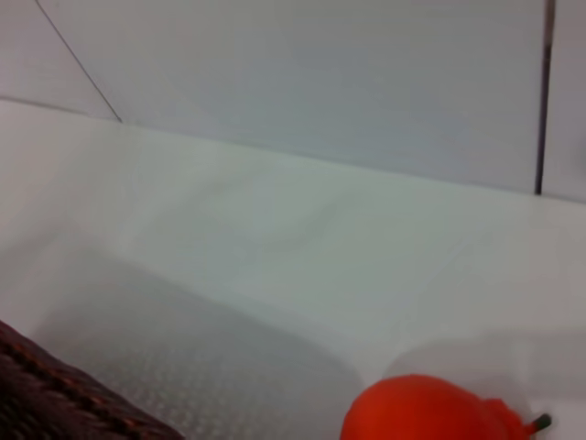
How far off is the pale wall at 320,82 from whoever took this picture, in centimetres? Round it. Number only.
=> 37
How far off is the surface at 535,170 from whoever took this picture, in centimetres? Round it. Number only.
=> 35
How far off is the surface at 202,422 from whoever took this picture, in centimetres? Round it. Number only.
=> 35
